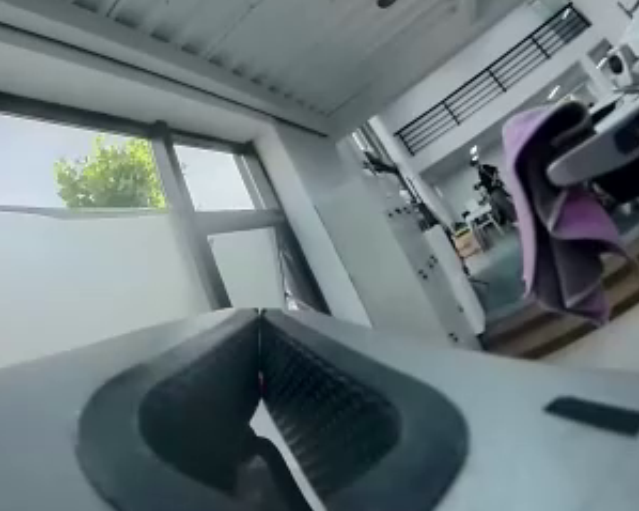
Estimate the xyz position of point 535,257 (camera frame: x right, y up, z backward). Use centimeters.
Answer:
(20.2, -1.3, -29.5)

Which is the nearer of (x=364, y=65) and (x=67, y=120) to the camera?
(x=67, y=120)

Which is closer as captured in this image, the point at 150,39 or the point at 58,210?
the point at 58,210

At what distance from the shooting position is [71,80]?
109.4cm

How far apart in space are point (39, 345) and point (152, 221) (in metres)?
0.86

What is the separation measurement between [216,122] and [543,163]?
224.2 centimetres

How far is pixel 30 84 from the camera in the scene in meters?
0.98

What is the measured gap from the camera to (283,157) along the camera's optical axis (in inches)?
103.38

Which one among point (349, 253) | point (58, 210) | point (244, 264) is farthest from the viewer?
point (349, 253)

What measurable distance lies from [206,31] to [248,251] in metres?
1.54

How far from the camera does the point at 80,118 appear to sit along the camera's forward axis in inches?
51.63

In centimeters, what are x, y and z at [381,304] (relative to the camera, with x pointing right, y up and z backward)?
(46.0, -37.1, -253.0)

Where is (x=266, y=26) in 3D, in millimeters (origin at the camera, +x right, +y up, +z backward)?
(-312, 1504, -1749)

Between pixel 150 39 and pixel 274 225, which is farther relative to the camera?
pixel 274 225

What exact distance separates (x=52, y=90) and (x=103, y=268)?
0.94m

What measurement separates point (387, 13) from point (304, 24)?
2.709ft

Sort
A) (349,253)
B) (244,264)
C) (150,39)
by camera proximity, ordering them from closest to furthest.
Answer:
(150,39) < (244,264) < (349,253)

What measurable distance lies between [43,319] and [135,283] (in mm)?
466

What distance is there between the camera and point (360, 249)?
251.3 cm

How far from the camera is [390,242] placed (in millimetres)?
2407

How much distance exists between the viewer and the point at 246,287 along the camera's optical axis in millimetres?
2164

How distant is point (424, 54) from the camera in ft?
9.66

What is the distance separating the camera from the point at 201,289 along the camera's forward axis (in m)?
1.76
